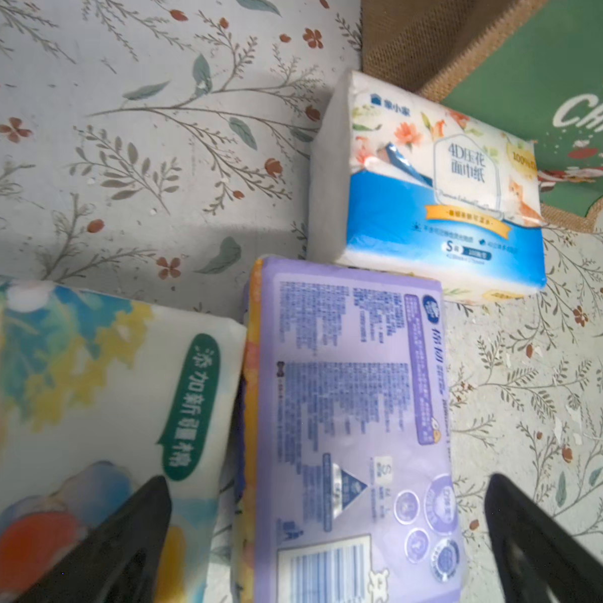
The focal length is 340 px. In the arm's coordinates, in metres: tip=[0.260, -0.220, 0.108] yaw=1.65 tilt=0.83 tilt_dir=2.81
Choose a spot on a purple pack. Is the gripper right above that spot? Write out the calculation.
Purple pack: at (347, 518)
Spot straight below the gripper: (289, 470)
Gap right in the image: about 0.024 m
Gap up in the image: about -0.017 m
Image right, in the arm's axes = (cos(yaw), sin(yaw)) = (cos(1.65), sin(1.65)) = (-0.079, 0.997)
Image up, in the arm's axes = (-sin(yaw), cos(yaw)) = (-0.997, -0.079)
Move = gap right * image right + gap up * image up = 0.024 * (-0.079, 0.997) + (-0.017) * (-0.997, -0.079) = (0.015, 0.025) m
New position = tip + move = (0.260, -0.220) + (0.015, 0.025) = (0.275, -0.195) m
Distance to move = sqrt(0.015^2 + 0.025^2) = 0.029 m
Lined up (within 0.02 m)? 0.029 >= 0.02, so no
